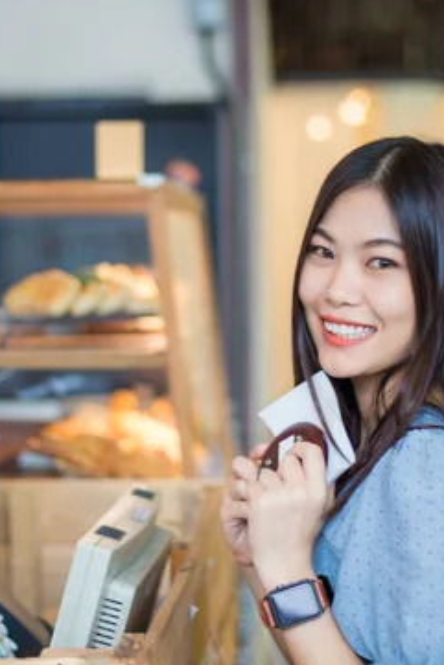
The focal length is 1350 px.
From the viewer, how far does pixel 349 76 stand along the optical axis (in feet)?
37.6

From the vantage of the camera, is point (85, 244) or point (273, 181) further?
point (273, 181)

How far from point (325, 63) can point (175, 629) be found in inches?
403

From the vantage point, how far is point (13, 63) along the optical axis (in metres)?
5.10

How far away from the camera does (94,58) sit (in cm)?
511

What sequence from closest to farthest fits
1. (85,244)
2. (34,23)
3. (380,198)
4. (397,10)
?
1. (380,198)
2. (85,244)
3. (34,23)
4. (397,10)

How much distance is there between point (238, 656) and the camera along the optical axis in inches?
113

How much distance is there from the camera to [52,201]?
9.94 ft

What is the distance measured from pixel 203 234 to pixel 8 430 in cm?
83

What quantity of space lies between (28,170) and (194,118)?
68cm

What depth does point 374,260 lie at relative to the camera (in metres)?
1.42

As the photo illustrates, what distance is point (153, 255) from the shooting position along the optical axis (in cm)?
285

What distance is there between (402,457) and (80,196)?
64.6 inches

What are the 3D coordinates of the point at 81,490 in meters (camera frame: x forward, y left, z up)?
(2.64, 0.27, -0.31)

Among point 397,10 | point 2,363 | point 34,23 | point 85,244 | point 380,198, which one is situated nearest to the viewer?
point 380,198

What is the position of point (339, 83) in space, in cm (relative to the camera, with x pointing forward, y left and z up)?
(1160, -102, 215)

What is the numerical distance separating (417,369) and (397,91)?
417 inches

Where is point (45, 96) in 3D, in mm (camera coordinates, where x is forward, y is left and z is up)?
(5081, 669, 891)

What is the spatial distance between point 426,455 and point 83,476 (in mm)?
1805

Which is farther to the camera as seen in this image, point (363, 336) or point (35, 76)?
point (35, 76)

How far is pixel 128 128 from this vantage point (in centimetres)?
513

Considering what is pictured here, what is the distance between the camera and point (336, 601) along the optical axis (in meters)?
1.38
